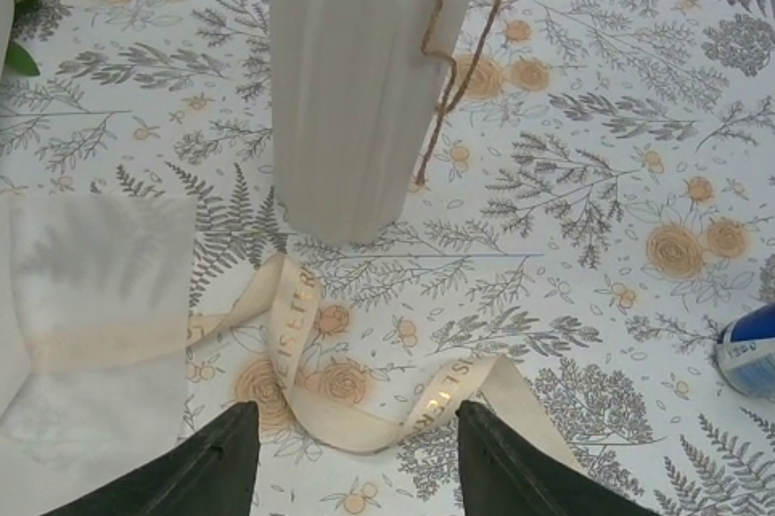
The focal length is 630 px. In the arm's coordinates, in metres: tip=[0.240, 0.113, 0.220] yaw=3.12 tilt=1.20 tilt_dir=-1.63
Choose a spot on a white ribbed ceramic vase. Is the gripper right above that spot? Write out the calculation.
White ribbed ceramic vase: at (356, 87)
Spot straight below the gripper: (326, 492)
Error right in the picture ≈ 0.003 m
Error up in the picture ≈ 0.145 m
Picture right, in the arm's axes = (cos(yaw), sin(yaw)) = (cos(3.12), sin(3.12)) = (-1.000, 0.022)
Picture up, in the arm's axes = (-sin(yaw), cos(yaw)) = (-0.022, -1.000)
Move = error right × picture right + error up × picture up = 0.003 × (-1.000, 0.022) + 0.145 × (-0.022, -1.000) = (-0.006, -0.145) m
Goal = tip + move = (0.240, 0.113) + (-0.006, -0.145) = (0.234, -0.032) m
Distance to move = √((-0.006)² + (-0.145)²) = 0.145 m
Lined up (within 0.02 m)? 0.145 ≥ 0.02, so no
